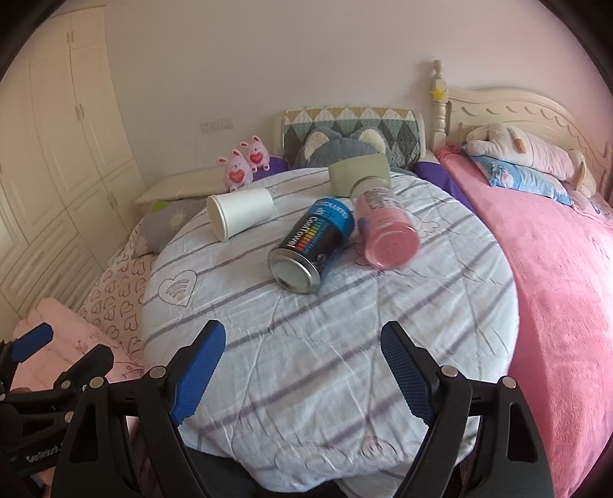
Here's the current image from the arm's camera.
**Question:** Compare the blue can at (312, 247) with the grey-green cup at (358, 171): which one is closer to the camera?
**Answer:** That would be the blue can.

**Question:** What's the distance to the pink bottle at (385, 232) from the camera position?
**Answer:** Looks like 23.6 cm.

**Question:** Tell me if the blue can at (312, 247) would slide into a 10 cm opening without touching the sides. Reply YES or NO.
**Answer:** YES

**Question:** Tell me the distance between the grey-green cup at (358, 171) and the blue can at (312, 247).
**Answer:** Around 21.2 cm, point to point.

